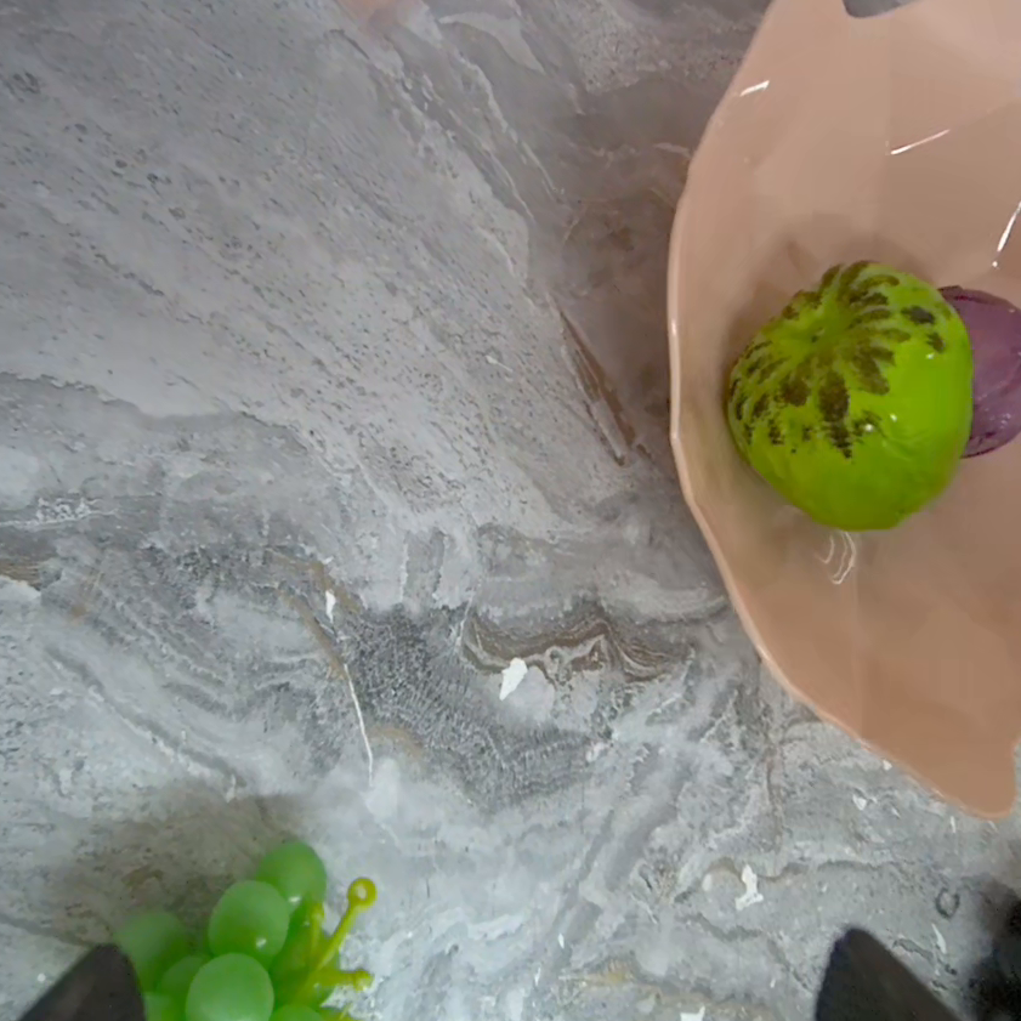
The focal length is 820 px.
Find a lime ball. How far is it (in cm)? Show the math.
Pixel: (854, 376)
Endpoints: (780, 314), (947, 482)
Apparent size = sqrt((947 - 780)**2 + (482 - 314)**2) = 237 px
Physical size ~ 6.9 cm
Depth = focal length * physical size / apparent size = 820 * 6.9 / 237 = 23.9 cm
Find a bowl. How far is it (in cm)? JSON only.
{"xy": [958, 629], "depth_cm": 30.1}
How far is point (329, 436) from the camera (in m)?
0.24
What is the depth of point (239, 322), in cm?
22.8
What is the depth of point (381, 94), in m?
0.25
